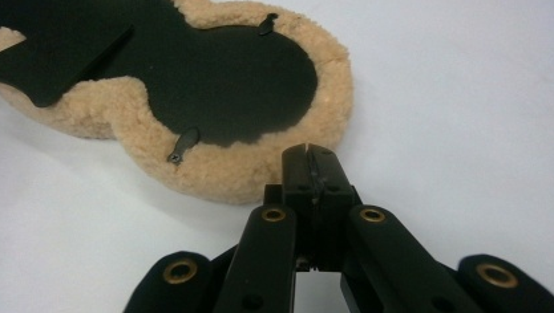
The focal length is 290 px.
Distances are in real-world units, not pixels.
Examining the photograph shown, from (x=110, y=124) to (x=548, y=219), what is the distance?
0.223m

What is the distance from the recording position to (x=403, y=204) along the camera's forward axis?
0.484 ft

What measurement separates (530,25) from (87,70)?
32.4cm

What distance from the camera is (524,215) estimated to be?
14.7 cm

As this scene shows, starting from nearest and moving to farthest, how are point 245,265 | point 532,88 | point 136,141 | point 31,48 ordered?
point 245,265 < point 136,141 < point 31,48 < point 532,88

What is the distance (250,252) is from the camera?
59 millimetres

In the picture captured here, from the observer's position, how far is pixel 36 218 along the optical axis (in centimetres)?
13.7

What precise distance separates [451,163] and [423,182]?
0.023 meters

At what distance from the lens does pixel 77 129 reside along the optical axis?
0.487 feet

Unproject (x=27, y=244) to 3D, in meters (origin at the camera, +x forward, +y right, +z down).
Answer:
(0.131, -0.114, 0.040)

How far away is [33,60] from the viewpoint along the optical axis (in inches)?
5.83

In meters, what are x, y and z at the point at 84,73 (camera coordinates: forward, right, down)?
(0.149, -0.100, -0.043)

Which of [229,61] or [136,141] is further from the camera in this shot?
[229,61]

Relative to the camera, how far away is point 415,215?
14.5cm

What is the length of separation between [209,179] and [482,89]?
191mm

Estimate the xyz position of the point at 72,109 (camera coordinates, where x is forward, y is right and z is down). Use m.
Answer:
(0.138, -0.099, -0.023)

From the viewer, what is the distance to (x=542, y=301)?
0.162ft

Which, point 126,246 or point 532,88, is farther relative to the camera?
point 532,88

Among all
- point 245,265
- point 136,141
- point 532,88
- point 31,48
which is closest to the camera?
point 245,265

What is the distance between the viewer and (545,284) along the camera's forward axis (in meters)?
0.130

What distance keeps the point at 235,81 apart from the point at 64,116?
85 millimetres

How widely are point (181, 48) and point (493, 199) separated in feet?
0.624

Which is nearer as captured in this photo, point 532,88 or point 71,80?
point 71,80
